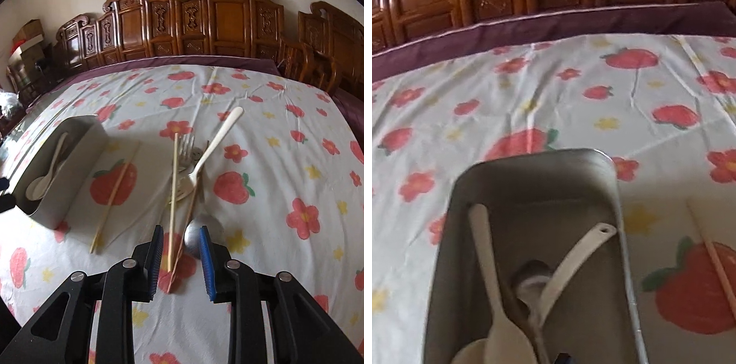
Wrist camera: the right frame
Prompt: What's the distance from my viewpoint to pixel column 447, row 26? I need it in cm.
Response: About 118.9cm from the camera.

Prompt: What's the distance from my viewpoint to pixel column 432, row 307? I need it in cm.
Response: About 20.5cm from the camera.

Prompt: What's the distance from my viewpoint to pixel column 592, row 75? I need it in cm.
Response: About 49.0cm from the camera.

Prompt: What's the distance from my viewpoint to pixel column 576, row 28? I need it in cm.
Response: About 95.8cm from the camera.

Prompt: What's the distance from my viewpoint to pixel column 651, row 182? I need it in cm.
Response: About 32.3cm from the camera.

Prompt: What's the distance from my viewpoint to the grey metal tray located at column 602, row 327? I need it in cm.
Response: About 22.9cm from the camera.

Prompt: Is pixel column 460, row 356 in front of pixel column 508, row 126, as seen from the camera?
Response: yes

